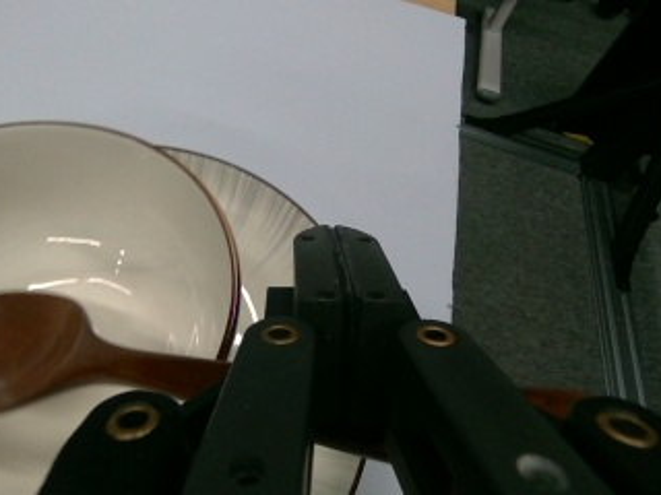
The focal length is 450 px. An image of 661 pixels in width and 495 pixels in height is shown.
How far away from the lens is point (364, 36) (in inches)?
14.20

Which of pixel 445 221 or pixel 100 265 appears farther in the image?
pixel 445 221

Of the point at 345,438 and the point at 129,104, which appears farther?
the point at 129,104

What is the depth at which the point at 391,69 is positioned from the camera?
349mm

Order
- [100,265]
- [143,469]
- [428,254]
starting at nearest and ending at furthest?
[143,469] → [100,265] → [428,254]

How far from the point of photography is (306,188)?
27.7cm

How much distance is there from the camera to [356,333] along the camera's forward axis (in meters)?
0.083

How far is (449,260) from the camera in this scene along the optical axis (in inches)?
10.76

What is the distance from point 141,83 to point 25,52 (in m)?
0.079

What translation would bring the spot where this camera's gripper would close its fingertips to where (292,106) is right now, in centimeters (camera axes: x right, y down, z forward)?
(-2.6, -10.4, 19.5)

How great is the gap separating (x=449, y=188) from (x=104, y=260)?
214mm

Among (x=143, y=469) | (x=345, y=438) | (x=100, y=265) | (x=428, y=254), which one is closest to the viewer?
(x=143, y=469)

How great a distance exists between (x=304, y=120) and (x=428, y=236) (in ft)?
0.371

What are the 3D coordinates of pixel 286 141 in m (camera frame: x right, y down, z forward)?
(-0.029, -0.069, 0.292)

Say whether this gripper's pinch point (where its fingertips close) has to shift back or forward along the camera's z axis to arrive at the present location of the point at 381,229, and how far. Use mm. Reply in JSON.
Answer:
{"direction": "forward", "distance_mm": 161}

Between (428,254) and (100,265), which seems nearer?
(100,265)

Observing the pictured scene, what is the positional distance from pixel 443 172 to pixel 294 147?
10.1 centimetres

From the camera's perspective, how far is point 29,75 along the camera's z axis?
0.271m

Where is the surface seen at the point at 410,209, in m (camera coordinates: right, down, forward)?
(0.049, -0.024, 0.287)

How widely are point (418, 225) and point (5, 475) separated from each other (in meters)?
0.240

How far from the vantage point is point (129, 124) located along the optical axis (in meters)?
0.270

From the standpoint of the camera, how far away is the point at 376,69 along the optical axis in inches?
13.59

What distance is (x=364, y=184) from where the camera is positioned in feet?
0.946

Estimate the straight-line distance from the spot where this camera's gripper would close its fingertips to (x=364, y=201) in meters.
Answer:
0.175

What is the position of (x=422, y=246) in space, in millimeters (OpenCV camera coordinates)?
(54, -1, 275)

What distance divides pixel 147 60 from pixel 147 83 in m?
0.023

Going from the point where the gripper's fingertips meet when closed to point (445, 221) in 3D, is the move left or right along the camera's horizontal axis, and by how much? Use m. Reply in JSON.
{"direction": "right", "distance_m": 0.072}
